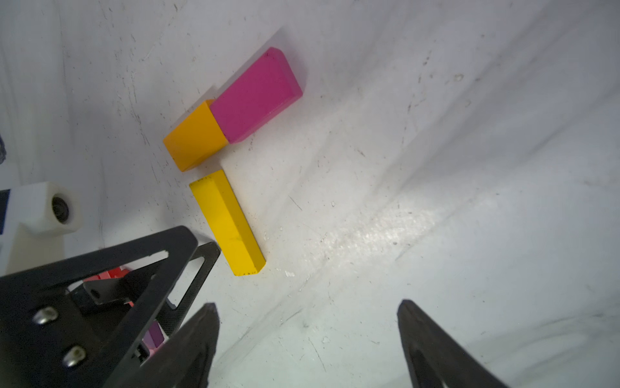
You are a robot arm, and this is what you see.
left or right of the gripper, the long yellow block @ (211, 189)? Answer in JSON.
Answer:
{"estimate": "left"}
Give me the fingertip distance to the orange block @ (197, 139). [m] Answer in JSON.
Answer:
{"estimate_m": 0.139}
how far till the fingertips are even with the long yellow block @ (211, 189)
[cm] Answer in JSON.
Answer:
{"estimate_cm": 9.6}
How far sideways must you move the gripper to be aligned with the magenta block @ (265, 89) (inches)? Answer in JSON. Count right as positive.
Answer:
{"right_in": -1.0}
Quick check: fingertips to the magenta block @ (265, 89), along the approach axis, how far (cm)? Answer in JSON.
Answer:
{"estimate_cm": 8.1}
